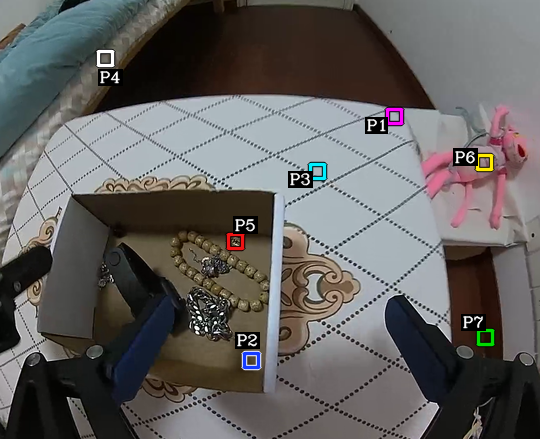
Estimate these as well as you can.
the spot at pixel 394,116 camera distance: 11.1 inches
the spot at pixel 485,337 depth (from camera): 19.8 inches
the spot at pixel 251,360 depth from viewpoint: 6.8 inches
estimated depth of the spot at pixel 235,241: 8.3 inches
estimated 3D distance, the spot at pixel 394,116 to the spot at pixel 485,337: 28.6 inches
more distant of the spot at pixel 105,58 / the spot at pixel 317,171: the spot at pixel 105,58
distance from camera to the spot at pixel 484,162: 18.0 inches
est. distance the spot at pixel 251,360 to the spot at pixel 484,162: 26.1 inches
